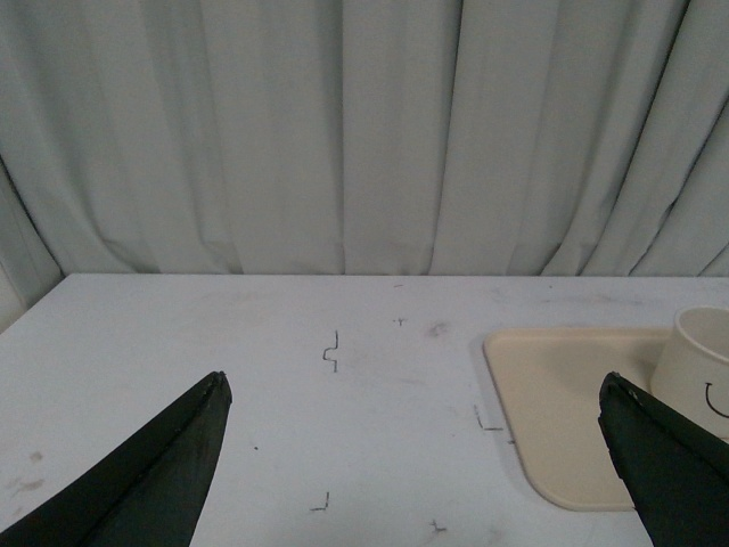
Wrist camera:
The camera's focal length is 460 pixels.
The spot at pixel 83,243 is less than 10 inches from camera, true? True or false?
Answer:
false
What's the camera's distance to the spot at pixel 555,122, in inches? Leave out the unit.
Answer:
20.1
Say how far the spot at pixel 342,479 is from the spot at pixel 83,243. (Unit: inches) Leave out the unit.
Answer:
18.7
the depth at the spot at pixel 460,388, in inches? Leave out the unit.
Answer:
18.0
